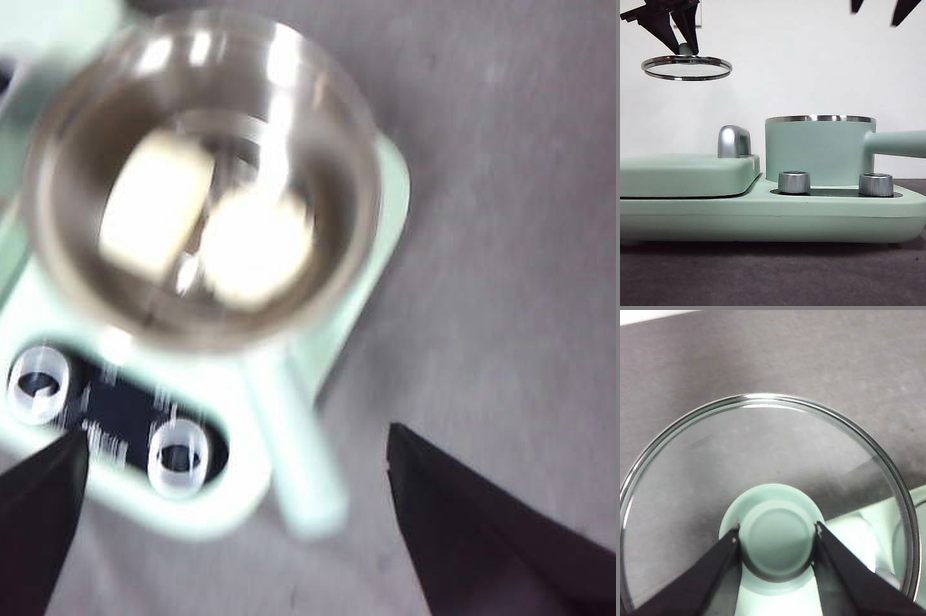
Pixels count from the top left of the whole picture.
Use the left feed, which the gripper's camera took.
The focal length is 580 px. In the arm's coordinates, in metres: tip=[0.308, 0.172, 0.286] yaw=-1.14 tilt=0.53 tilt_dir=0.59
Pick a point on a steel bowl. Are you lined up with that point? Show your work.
Steel bowl: at (74, 174)
Where the gripper would land: (266, 419)
Gap right in the image ~ -0.083 m
Gap up in the image ~ 0.104 m
Image right, in the arm's axes = (cos(yaw), sin(yaw)) = (cos(-1.14), sin(-1.14)) = (0.418, -0.909)
Image up, in the arm's axes = (-sin(yaw), cos(yaw)) = (0.909, 0.418)
Move = gap right * image right + gap up * image up = -0.083 * (0.418, -0.909) + 0.104 * (0.909, 0.418) = (0.060, 0.119) m
New position = tip + move = (0.308, 0.172) + (0.060, 0.119) = (0.368, 0.291) m
Distance to move = sqrt(0.060**2 + 0.119**2) = 0.133 m
Lined up (within 0.02 m)? 0.133 >= 0.02, so no
